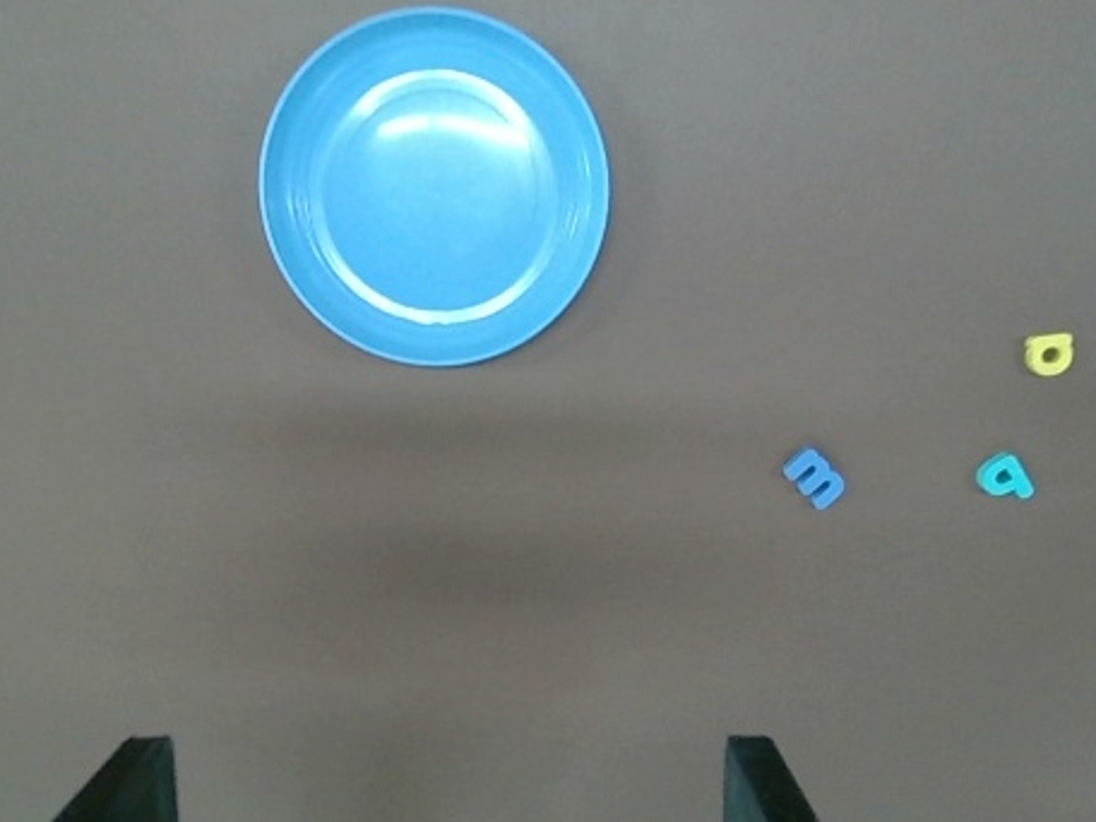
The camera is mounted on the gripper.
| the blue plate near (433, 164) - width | 19.7 cm |
